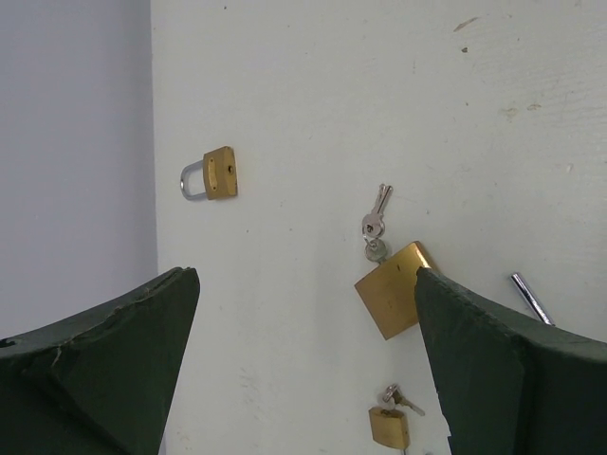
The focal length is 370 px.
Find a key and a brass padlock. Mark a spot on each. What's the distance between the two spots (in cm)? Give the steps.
Key: pixel (374, 227), depth ≈ 30.0 cm
Brass padlock: pixel (389, 422), depth ≈ 29.3 cm
Difference in the image plane ≈ 15.5 cm
Depth difference = 30.0 - 29.3 = 0.7 cm
Straight-line distance = √(difference in the image plane² + depth difference²) = √(15.5² + 0.7²) = 15.5 cm
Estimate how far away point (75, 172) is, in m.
0.525
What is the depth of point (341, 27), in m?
0.311
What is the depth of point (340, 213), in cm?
32.8
